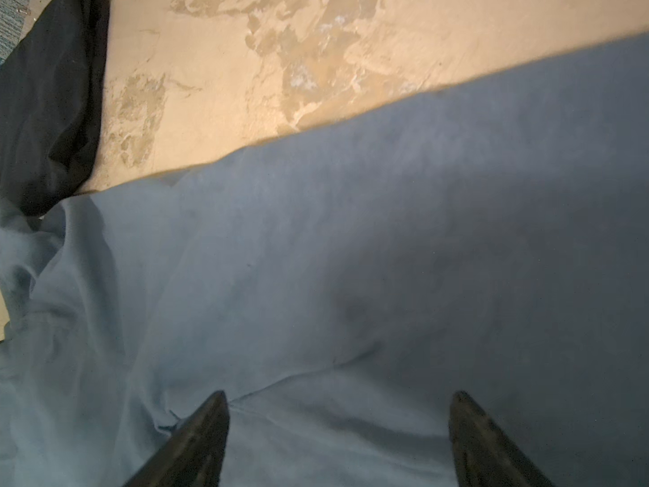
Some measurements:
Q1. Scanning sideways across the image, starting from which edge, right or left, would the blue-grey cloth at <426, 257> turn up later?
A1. Left.

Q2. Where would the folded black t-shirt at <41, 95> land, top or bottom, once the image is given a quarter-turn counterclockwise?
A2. Bottom.

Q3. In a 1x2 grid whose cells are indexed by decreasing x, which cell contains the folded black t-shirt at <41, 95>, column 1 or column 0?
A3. Column 1.

